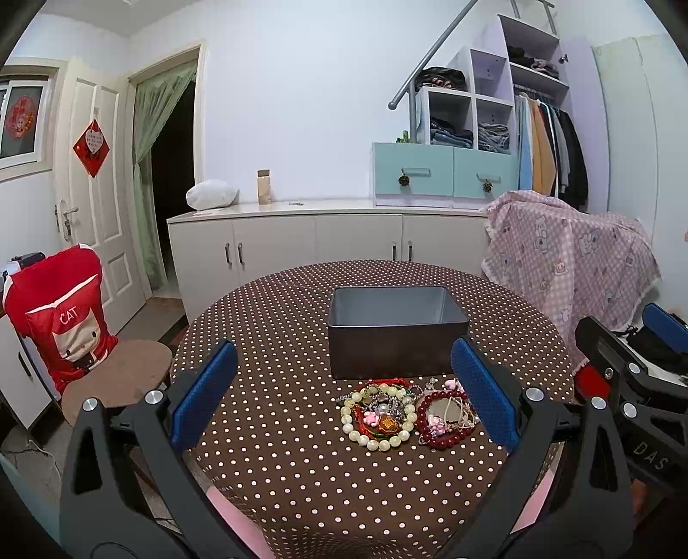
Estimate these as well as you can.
How far does the camera sit from point column 502, row 353? I need it in inches. Number only. Answer: 10.9
Identify the one closer to the camera: point column 461, row 165 or the round polka-dot table @ column 280, row 473. Answer: round polka-dot table @ column 280, row 473
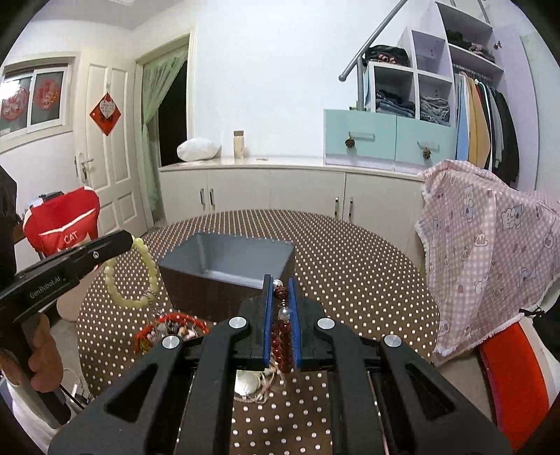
How far does the camera sit from the dark open box @ column 227, row 265? I need it in inches. Number only. Answer: 11.9
Identify the one closer to the camera: point column 348, row 118 or the white shell-like pendant @ column 247, row 383. Answer: white shell-like pendant @ column 247, row 383
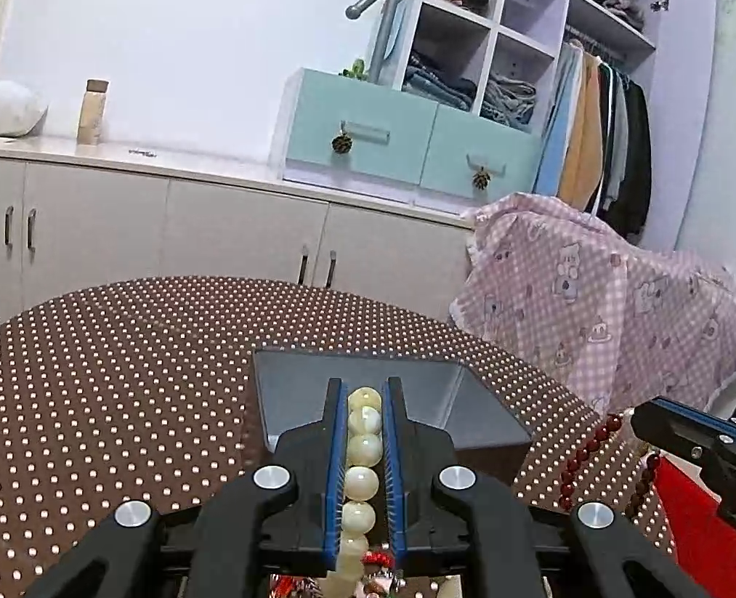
How far does the camera sit from the polka-dot table @ column 86, row 410? I need it in inches. Number only. Answer: 9.5
Identify the one closer to the camera: point column 484, row 198 or point column 128, row 437. Answer: point column 128, row 437
